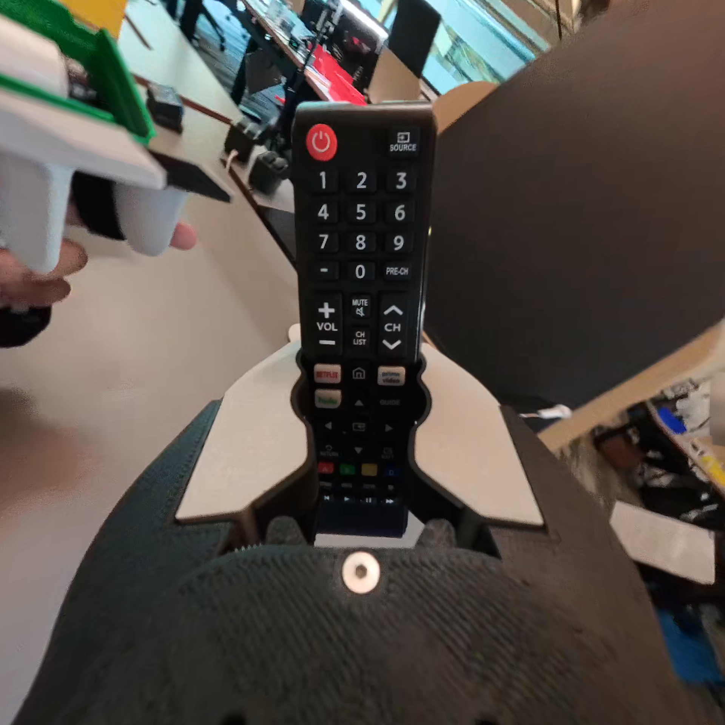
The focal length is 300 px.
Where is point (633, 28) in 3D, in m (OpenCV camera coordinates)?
(0.254, -0.312, 0.285)

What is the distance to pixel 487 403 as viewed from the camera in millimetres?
95

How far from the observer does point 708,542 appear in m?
1.711

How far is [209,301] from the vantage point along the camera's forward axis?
1.180 ft

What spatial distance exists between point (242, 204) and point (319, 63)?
2.316 meters

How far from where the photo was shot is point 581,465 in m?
2.934

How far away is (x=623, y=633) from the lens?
1.88 inches

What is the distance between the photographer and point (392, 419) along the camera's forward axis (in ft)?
0.391

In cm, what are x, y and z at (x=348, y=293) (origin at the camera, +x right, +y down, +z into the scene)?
(-0.5, -2.4, 10.5)

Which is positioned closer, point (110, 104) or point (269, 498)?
point (269, 498)

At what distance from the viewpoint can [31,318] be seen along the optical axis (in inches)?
7.29

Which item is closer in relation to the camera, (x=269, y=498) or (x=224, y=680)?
(x=224, y=680)

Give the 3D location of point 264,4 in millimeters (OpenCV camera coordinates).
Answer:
(-769, -2821, 2396)

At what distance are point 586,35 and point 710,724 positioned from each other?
331.2 cm

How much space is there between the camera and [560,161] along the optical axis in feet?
0.905

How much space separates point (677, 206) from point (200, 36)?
16.590 ft

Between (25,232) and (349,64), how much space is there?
282.1 cm

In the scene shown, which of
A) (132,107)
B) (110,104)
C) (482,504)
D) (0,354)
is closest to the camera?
(482,504)

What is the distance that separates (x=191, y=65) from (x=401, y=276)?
3.352 ft

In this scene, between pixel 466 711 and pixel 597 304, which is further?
pixel 597 304

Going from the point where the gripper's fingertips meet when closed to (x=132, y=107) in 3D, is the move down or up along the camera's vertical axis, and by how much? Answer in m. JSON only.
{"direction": "up", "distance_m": 0.265}

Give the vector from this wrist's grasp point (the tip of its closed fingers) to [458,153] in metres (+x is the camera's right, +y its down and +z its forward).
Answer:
(0.094, -0.196, 0.150)

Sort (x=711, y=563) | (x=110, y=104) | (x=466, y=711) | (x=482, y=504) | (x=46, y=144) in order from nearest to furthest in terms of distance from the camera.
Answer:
(x=466, y=711) → (x=482, y=504) → (x=46, y=144) → (x=110, y=104) → (x=711, y=563)

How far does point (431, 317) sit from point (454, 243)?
0.242 ft

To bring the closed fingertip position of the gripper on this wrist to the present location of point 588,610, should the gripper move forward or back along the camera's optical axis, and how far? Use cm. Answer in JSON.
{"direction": "back", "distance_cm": 9.6}

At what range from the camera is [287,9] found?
205.3 centimetres

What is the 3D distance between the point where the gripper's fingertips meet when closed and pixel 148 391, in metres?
0.219
